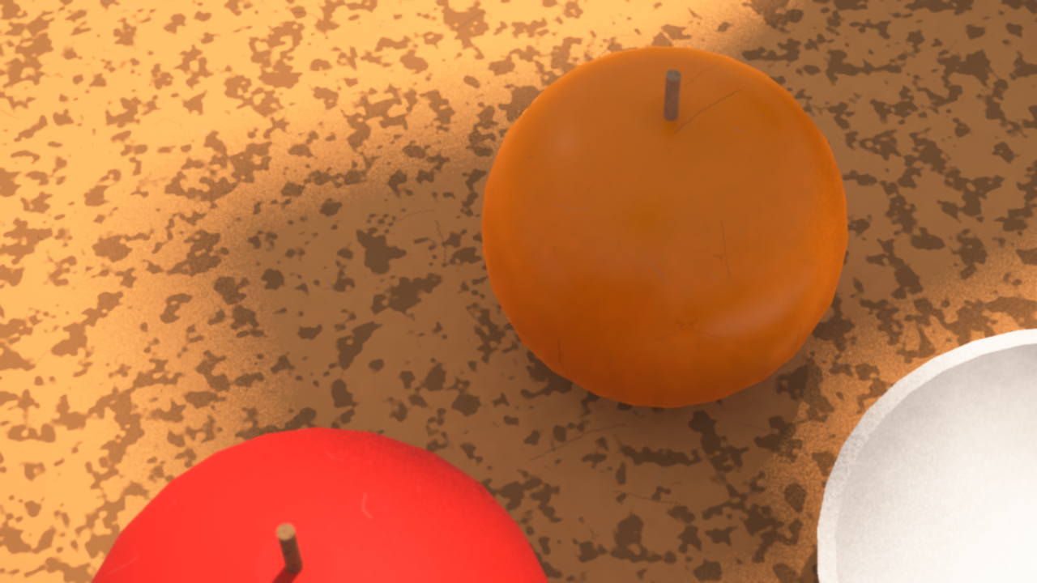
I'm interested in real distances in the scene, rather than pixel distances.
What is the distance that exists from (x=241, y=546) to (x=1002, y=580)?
14.2 centimetres

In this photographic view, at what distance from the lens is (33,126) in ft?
1.299

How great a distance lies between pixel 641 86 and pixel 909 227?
8.6cm

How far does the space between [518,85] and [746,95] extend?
3.64 inches

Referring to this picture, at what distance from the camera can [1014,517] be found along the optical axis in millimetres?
330

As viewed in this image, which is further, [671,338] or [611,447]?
[611,447]

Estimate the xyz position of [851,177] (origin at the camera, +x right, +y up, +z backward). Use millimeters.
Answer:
(70, 24, -382)

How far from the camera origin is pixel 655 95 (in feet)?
1.031

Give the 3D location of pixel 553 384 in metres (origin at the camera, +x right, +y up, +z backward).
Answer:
(0.007, -0.018, -0.354)

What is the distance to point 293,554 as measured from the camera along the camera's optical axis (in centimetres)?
24.9

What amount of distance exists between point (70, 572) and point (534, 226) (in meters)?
0.107

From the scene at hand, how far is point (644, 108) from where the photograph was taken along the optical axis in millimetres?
312

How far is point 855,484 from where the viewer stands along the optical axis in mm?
311

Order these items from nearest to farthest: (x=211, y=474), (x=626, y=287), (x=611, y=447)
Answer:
(x=211, y=474), (x=626, y=287), (x=611, y=447)

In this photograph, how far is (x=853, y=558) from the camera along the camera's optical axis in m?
0.309

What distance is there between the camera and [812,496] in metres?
0.338

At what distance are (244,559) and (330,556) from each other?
0.48 inches

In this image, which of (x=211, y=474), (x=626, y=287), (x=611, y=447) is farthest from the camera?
(x=611, y=447)

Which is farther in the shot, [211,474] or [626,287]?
[626,287]

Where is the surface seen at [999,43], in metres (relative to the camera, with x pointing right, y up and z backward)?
(0.107, 0.055, -0.404)

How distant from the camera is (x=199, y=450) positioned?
347 mm

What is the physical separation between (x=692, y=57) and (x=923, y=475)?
85 mm
